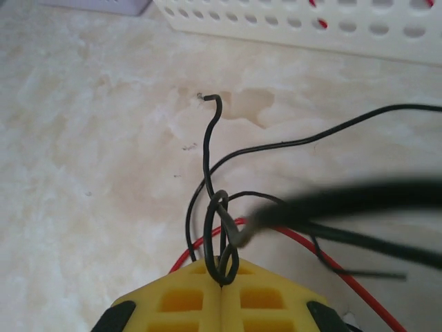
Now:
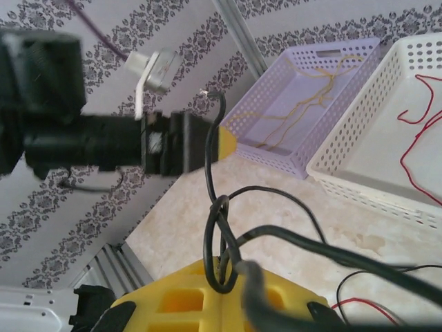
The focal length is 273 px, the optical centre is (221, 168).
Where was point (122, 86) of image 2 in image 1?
out of view
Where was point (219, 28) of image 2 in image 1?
out of view
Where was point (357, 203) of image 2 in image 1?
[222, 29]
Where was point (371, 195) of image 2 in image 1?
out of view
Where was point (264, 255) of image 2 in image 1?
[54, 166]
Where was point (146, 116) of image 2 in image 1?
moved
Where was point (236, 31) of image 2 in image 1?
out of view
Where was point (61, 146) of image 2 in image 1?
moved
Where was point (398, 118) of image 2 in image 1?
out of view
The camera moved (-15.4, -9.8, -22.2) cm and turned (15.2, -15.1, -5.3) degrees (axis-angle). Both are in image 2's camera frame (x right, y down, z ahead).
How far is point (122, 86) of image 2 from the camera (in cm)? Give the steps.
Match in image 1: out of view, so can't triangulate
Estimated depth ~ 68.6 cm
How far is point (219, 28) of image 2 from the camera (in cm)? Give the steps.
Match in image 1: out of view, so can't triangulate
Estimated depth ~ 80.8 cm
